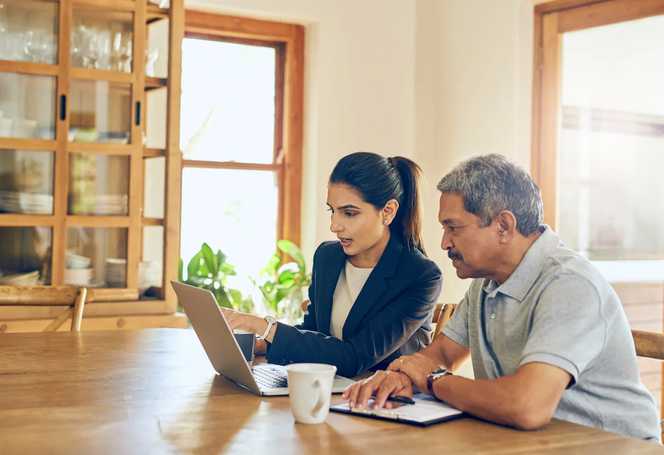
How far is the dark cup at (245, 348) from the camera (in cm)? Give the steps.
Edge pixels: (237, 331), (252, 361)
True size ≈ 7.4 cm
Size in pixels = √((252 − 237)² + (361 − 331)²) = 34 px
Focal length ≈ 700 px
Depth = focal length × true size ÷ size in pixels = 700 × 7.4 ÷ 34 = 152.4 cm
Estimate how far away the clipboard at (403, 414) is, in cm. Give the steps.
Edge pixels: (330, 407), (465, 415)
True size ≈ 23.1 cm
Size in pixels = √((465 − 330)² + (415 − 407)²) = 135 px
Depth = focal length × true size ÷ size in pixels = 700 × 23.1 ÷ 135 = 119.8 cm
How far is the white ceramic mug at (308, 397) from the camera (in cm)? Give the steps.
Edge pixels: (311, 363), (311, 424)
True size ≈ 9.8 cm
Size in pixels = 424 − 363 = 61 px
Depth = focal length × true size ÷ size in pixels = 700 × 9.8 ÷ 61 = 112.5 cm
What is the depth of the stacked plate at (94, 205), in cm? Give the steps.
Edge pixels: (68, 204), (127, 204)
True size ≈ 26.3 cm
Size in pixels = 127 − 68 = 59 px
Depth = focal length × true size ÷ size in pixels = 700 × 26.3 ÷ 59 = 312.0 cm
